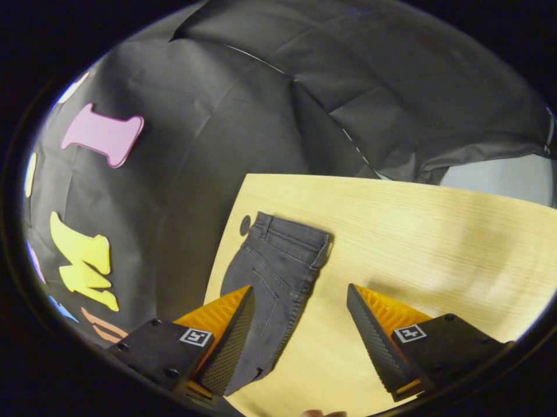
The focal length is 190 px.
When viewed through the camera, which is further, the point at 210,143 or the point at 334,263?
the point at 210,143

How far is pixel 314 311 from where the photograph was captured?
200 millimetres

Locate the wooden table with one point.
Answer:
(437, 243)

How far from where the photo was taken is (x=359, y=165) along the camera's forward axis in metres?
0.862

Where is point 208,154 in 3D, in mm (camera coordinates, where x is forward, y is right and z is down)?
(533, -222, -189)

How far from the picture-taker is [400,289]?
131 millimetres

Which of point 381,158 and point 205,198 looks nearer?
point 205,198

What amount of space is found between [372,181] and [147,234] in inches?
22.12

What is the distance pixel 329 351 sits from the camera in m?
0.154

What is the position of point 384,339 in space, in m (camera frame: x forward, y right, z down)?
(0.056, 0.048, 0.070)

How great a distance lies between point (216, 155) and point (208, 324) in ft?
1.826

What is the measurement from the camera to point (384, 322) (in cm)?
7.1

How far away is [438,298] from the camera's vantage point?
0.316ft

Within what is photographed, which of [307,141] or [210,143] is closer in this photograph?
[210,143]

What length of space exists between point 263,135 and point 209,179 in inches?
9.35

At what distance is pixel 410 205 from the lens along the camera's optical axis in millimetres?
153

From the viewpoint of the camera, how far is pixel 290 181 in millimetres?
362

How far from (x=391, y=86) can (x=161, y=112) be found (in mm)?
793
